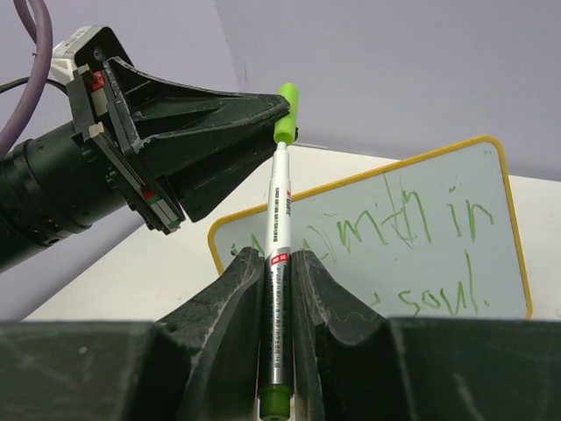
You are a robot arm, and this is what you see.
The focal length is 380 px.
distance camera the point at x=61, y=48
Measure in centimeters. 24.9 cm.
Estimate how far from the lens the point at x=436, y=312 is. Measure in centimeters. 38.8 cm.
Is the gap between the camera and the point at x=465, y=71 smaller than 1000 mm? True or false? True.
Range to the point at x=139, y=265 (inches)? 26.1 in.
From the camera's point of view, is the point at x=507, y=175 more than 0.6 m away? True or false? False.
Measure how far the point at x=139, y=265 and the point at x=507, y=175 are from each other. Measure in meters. 0.568 m.
